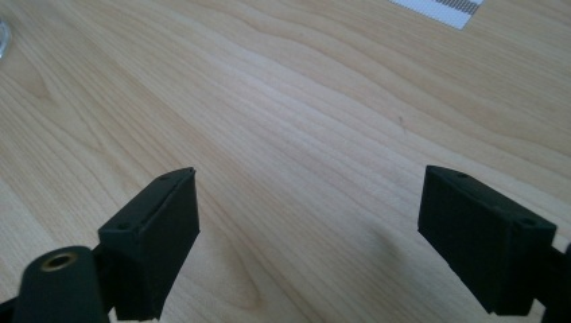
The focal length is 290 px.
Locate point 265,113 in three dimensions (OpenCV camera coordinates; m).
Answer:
(-0.009, -0.024, 0.146)

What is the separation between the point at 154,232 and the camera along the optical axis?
0.226 ft

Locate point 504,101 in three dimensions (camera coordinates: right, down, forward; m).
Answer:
(0.108, -0.030, 0.143)

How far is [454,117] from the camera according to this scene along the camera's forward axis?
14.0cm

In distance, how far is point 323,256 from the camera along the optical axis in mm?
115

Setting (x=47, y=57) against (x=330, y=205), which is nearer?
(x=330, y=205)

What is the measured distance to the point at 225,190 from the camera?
0.424 ft

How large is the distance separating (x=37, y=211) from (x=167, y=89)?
0.082 metres

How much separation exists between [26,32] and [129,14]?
0.210 ft

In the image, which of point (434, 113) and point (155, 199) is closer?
point (155, 199)

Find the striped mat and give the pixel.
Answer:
(439,10)

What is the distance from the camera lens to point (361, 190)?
12.6 centimetres

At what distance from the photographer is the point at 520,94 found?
14.4 centimetres

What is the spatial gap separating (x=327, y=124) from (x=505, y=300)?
0.311ft

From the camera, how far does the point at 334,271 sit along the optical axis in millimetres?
112

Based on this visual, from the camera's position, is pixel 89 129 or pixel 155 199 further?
pixel 89 129

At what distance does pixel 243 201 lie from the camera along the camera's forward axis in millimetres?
127

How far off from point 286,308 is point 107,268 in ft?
0.223
